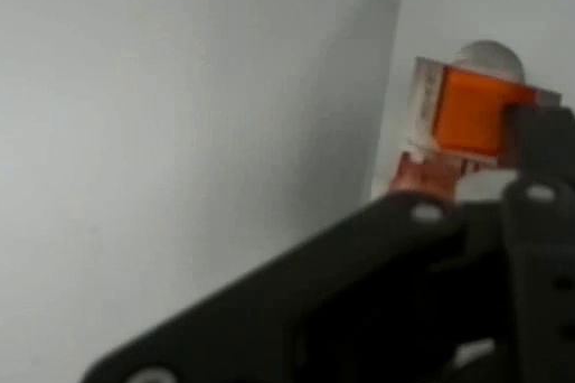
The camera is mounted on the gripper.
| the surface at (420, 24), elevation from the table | 2.6 cm. |
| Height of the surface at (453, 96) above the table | 3.6 cm. |
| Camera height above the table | 20.4 cm. |
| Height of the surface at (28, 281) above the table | 0.0 cm. |
